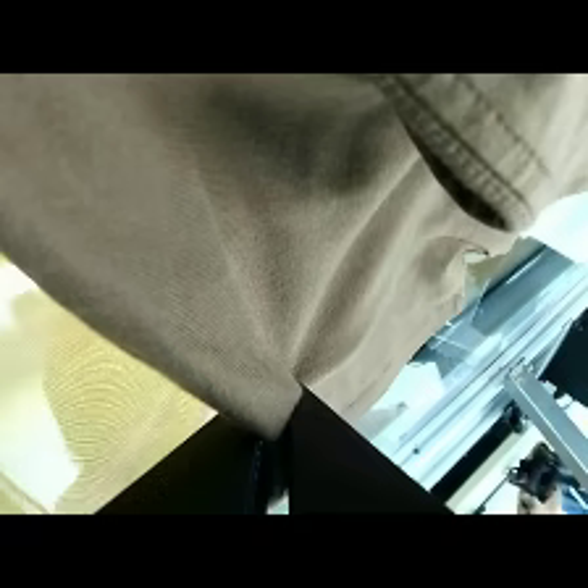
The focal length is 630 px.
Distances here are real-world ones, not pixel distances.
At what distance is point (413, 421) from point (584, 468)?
0.164 metres

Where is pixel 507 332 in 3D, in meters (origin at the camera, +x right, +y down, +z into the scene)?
(0.209, 0.025, 0.563)

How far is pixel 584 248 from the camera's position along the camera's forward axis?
58.6 cm

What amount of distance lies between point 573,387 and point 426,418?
0.991 ft

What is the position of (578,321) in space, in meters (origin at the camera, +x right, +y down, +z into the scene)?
(0.339, 0.019, 0.700)

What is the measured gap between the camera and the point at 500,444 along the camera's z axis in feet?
2.959

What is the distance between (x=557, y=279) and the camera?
0.578 metres

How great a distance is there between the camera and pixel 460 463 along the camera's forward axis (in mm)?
822

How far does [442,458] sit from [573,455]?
0.140 m

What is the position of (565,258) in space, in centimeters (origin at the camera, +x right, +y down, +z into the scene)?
(26.3, -4.1, 56.8)

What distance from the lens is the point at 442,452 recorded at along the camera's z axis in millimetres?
619

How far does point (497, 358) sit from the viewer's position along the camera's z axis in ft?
1.948

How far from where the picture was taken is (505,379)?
0.618 metres

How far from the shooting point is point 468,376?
1.870 ft

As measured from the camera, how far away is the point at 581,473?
21.89 inches

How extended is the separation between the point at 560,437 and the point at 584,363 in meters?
0.185

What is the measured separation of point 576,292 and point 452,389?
0.743 feet

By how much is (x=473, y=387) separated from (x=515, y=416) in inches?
8.32
